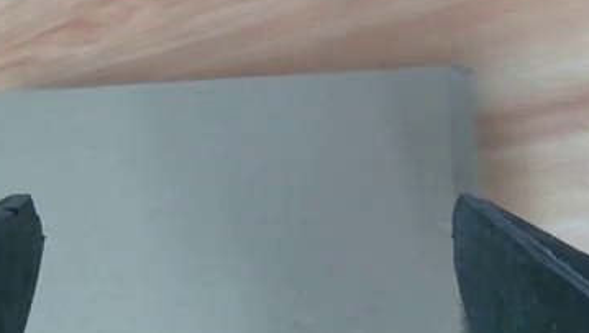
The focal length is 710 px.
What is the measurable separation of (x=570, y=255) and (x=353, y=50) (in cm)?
24.3

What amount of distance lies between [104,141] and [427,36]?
0.516 feet

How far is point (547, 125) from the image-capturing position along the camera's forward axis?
31.9cm

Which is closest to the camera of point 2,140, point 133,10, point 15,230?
point 15,230

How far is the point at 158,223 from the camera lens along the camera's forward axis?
0.994 feet

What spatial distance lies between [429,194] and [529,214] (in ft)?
0.25

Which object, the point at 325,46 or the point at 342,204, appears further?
the point at 325,46

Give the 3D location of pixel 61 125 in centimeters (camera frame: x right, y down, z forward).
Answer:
(-10.7, -1.9, 31.6)

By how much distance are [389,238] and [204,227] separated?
0.08 meters

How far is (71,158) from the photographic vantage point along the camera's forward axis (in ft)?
1.03

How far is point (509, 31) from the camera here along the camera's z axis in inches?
12.74

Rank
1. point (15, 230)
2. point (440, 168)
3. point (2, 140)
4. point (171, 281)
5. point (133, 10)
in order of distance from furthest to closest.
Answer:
point (133, 10)
point (2, 140)
point (171, 281)
point (440, 168)
point (15, 230)

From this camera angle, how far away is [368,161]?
27.6 centimetres

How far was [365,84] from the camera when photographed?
277 mm

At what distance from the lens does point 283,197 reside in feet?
0.94

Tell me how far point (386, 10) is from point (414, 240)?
123 mm

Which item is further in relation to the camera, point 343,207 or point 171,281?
point 171,281

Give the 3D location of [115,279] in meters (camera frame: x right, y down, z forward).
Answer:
(-0.079, 0.050, 0.308)

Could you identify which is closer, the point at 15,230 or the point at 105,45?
the point at 15,230

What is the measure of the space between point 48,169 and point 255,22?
4.95 inches

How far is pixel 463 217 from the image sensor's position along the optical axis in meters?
0.14

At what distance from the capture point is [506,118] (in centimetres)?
32.4

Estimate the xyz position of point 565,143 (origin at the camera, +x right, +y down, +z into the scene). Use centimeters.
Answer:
(11.8, -1.1, 31.7)
